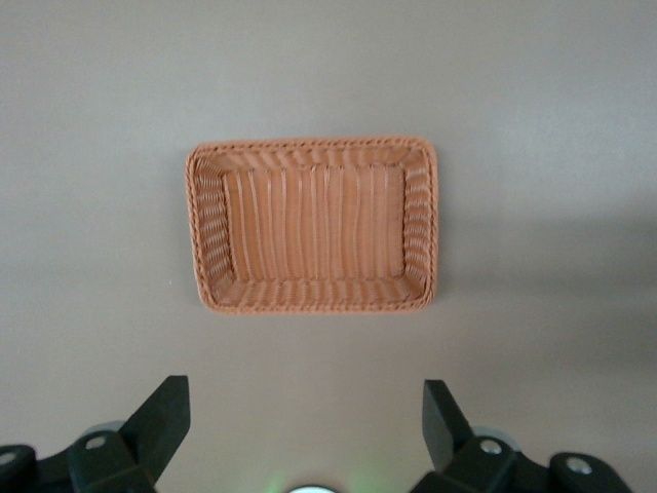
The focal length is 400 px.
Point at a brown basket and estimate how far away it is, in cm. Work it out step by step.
Location: (306, 225)
Opposite edges: (191, 225), (437, 223)
Span in the image = √((437 - 191)² + (225 - 223)²) = 246 px
Physical span ≈ 34.4 cm
Distance from the camera = focal length × physical span / span in the image = 400 × 34.4 / 246 = 55.9 cm
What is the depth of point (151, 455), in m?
0.120
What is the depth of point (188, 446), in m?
0.698
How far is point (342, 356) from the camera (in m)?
0.657
